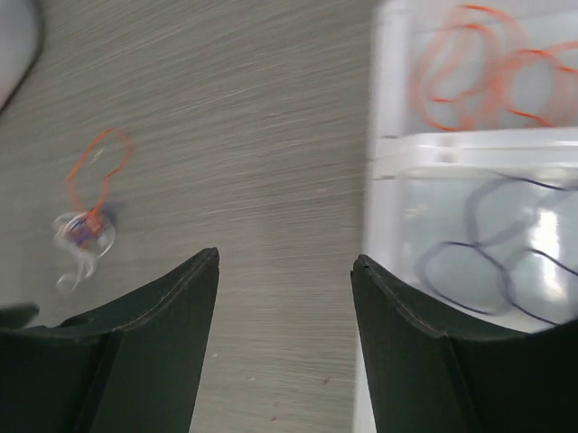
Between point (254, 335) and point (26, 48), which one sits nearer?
point (254, 335)

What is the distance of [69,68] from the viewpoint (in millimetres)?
471

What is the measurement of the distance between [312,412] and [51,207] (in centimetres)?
43.6

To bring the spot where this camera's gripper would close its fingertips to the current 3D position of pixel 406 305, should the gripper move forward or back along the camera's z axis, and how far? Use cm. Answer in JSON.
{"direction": "back", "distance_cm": 6.1}

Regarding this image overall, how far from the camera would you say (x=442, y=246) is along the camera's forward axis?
282 millimetres

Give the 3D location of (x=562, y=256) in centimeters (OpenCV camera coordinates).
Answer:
(19.4, 2.9, 25.0)

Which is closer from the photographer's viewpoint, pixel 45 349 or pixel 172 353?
pixel 45 349

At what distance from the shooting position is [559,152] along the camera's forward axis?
188 millimetres

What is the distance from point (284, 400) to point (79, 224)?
342mm

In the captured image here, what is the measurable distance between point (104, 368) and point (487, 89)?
302mm

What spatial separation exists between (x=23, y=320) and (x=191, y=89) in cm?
30.1

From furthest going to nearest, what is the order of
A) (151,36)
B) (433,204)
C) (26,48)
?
(26,48) → (151,36) → (433,204)

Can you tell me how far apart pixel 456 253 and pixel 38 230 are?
54.0 centimetres

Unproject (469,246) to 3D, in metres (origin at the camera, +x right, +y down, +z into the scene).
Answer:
(0.140, 0.024, 0.275)

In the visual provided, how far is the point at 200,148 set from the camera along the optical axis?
381 mm

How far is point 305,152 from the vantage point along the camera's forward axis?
332 millimetres

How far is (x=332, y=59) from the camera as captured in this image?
1.050ft

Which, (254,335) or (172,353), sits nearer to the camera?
(172,353)

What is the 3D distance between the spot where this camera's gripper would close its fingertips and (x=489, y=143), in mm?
141

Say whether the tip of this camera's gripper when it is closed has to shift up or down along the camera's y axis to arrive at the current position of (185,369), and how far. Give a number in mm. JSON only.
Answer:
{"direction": "down", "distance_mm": 27}

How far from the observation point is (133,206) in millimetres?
423

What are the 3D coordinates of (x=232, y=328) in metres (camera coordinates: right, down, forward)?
(-0.060, 0.117, 0.367)

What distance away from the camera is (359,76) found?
1.017 ft

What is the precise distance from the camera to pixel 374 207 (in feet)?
0.88

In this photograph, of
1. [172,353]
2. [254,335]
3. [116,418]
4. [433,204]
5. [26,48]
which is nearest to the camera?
[116,418]

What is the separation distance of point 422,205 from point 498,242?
6.2cm

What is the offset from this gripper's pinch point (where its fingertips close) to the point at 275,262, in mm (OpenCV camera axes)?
(-11, 28, 196)
